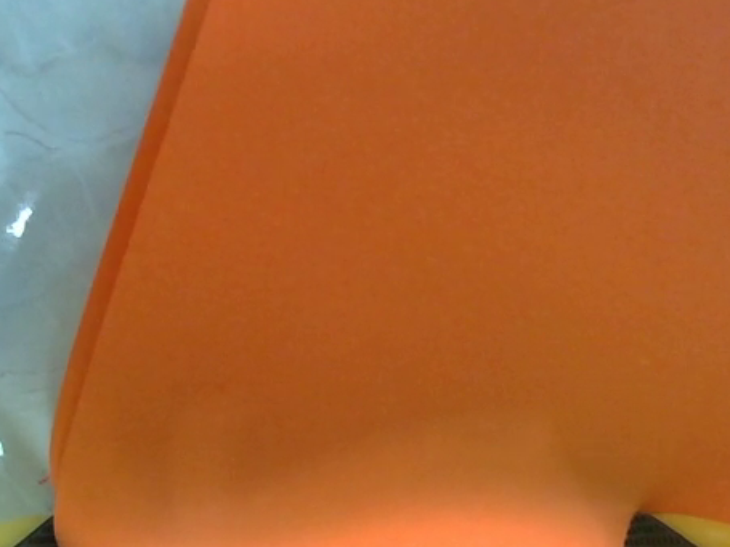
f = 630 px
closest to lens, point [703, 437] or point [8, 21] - Point [8, 21].
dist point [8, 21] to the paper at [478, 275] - 55 mm.
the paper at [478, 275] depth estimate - 72 mm.
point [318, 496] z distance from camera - 84 mm.
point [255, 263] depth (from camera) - 70 mm.
